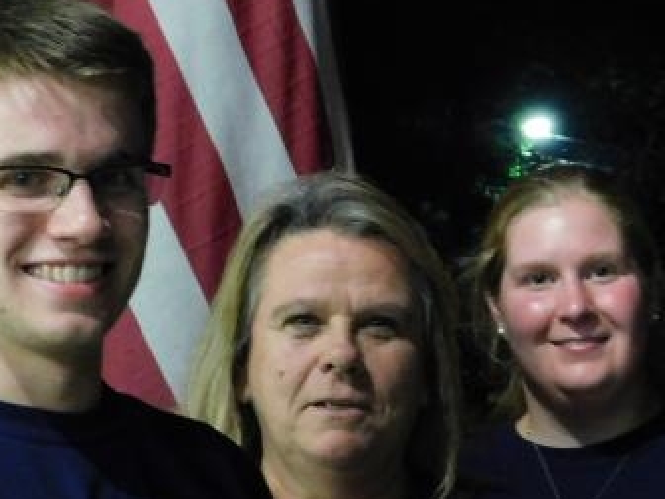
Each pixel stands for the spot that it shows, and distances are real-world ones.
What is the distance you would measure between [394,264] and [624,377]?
711 mm

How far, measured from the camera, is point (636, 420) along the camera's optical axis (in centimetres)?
423

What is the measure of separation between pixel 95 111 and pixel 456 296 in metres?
1.46

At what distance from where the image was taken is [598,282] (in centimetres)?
423

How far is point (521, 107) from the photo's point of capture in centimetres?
4077

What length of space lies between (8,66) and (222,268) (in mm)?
1372

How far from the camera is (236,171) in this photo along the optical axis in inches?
151

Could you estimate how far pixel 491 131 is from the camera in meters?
38.8

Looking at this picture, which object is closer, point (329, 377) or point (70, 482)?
point (70, 482)

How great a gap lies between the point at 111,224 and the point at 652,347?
2.02 m

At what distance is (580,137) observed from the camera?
150 ft

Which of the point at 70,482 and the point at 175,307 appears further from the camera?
the point at 175,307

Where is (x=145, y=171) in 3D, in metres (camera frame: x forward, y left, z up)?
(2.58, 0.18, 0.08)

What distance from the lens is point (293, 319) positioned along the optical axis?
3.59 meters

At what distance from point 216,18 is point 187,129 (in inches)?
6.7

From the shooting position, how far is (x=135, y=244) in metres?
2.56

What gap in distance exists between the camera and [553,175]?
14.3 ft

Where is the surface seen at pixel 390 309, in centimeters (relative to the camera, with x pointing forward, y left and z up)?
(360, -8, -8)

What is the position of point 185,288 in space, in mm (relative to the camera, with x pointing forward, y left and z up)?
(3794, 214, -56)

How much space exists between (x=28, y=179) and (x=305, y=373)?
1.14 m
